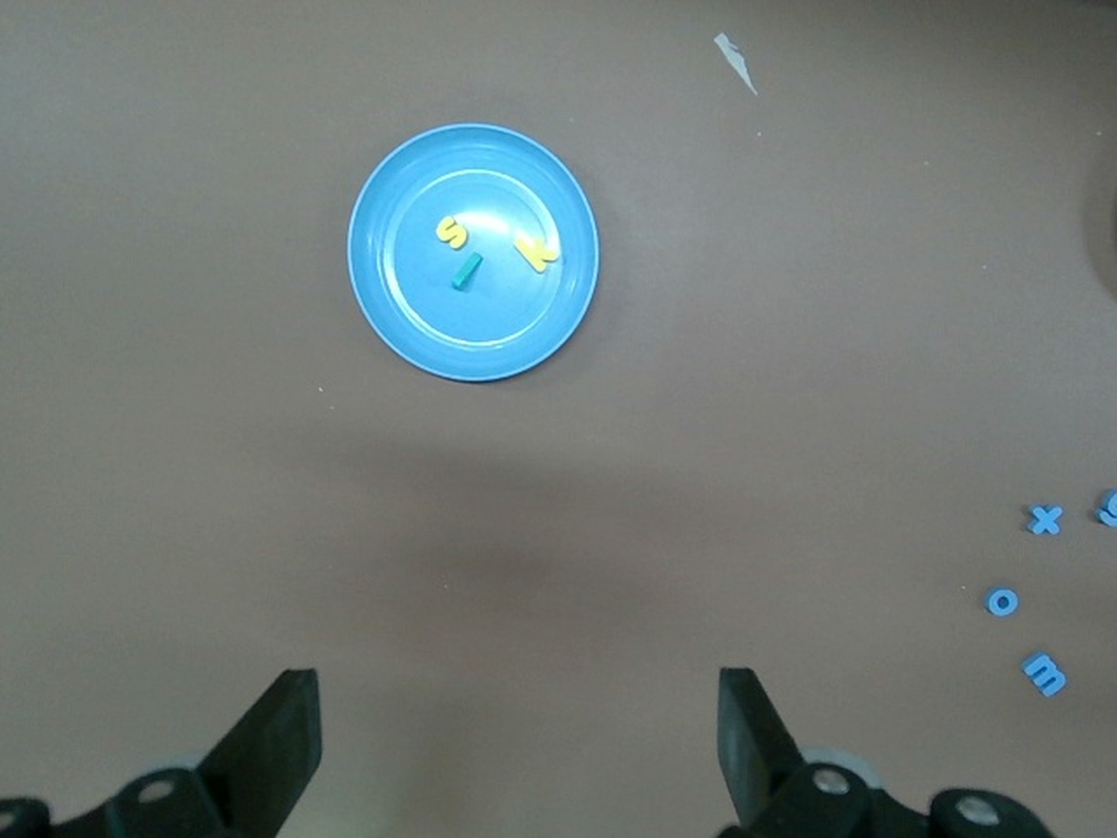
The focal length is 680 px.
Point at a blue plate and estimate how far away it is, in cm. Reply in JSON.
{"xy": [418, 323], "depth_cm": 55.4}
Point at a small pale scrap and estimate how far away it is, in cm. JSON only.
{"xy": [739, 60], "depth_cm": 52.5}
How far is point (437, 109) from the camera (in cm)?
53.5
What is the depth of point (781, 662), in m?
0.61
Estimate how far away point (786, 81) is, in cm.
52.7
